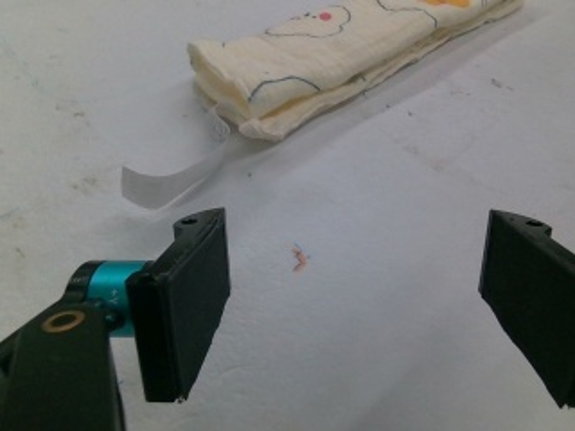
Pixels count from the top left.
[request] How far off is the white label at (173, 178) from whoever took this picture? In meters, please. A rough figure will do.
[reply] 0.19
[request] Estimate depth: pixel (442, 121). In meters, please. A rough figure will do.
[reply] 0.22
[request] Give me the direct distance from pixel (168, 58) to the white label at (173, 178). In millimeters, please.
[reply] 109
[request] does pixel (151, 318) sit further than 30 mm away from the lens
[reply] Yes.
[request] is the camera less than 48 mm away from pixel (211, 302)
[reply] No.
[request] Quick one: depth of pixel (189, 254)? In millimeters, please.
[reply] 81
